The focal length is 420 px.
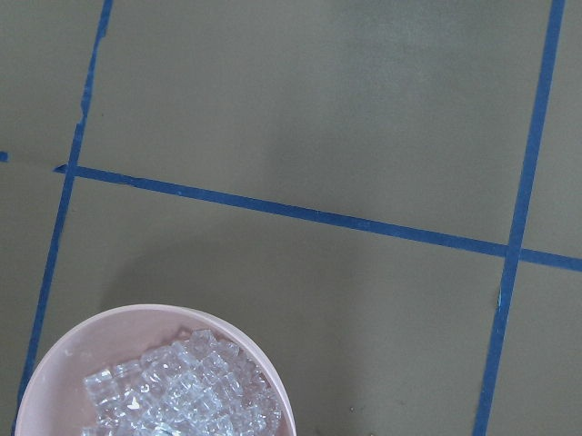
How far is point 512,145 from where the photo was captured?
34.6 cm

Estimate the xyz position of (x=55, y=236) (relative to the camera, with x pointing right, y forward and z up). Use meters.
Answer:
(-0.227, 0.405, -0.019)

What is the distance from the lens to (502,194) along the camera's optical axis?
345 mm

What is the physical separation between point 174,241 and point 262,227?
0.083 metres

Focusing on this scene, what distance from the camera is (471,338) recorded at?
0.342 meters

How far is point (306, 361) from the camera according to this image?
14.21 inches

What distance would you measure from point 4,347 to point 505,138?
0.498 meters

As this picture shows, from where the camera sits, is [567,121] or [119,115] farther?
[119,115]

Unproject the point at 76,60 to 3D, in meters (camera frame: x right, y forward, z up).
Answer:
(-0.211, 0.412, 0.154)

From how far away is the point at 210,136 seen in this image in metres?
0.386

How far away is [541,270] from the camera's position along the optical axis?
338 millimetres

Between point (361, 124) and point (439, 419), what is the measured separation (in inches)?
9.99

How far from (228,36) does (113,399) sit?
33.0cm

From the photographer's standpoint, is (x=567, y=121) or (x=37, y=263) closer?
(x=567, y=121)

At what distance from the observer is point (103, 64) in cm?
40.7

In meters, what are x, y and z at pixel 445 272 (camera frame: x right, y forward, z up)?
(0.127, 0.348, -0.047)

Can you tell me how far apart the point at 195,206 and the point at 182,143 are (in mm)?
60

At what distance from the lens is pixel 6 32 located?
0.426 metres

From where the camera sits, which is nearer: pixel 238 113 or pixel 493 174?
pixel 493 174

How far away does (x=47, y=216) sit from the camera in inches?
16.03

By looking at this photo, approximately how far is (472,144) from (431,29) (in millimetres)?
106
